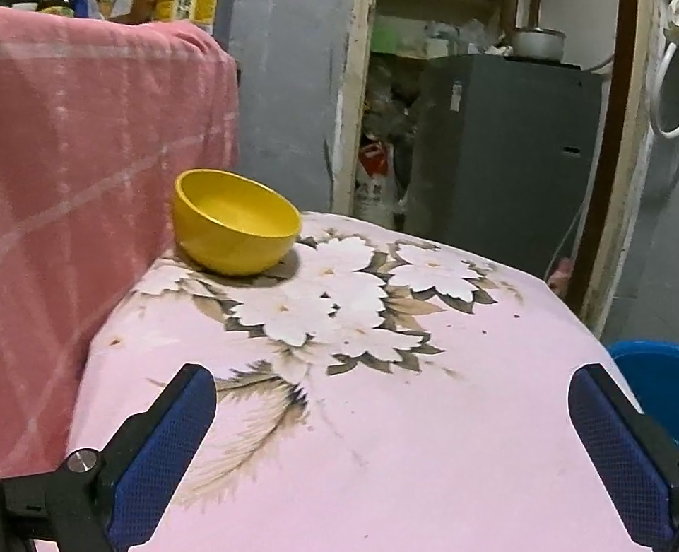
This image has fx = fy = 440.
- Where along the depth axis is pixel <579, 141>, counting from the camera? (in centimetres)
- Around 122.5 centimetres.
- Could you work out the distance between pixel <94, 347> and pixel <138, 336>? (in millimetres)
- About 41 millimetres apart.
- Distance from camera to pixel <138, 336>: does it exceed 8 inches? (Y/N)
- Y.
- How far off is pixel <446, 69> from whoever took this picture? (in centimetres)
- Pixel <446, 69> sits about 130.8 centimetres away.
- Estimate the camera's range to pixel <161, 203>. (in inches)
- About 17.4 inches from the camera.
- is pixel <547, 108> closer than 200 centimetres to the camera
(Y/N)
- Y.
